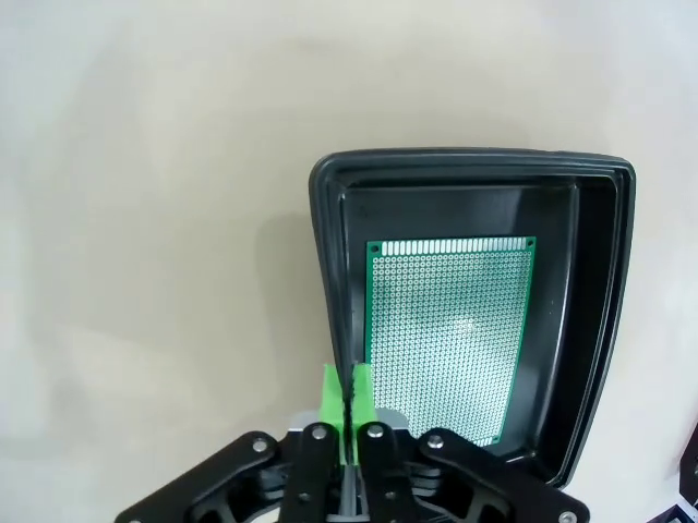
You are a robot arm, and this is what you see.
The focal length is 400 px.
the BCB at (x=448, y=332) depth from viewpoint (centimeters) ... 17.6
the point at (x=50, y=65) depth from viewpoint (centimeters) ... 12.0
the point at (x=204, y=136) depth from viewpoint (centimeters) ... 14.1
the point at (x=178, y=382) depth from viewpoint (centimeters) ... 16.8
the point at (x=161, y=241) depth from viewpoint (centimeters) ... 15.0
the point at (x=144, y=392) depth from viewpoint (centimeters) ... 16.7
